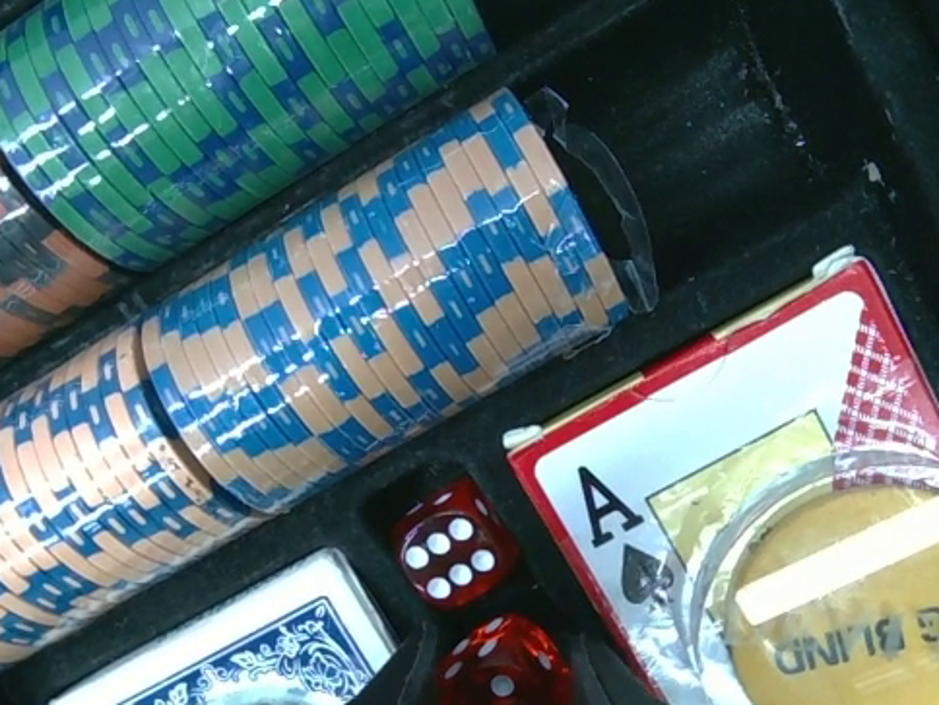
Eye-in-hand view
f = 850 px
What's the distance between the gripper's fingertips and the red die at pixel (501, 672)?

~0.4 cm

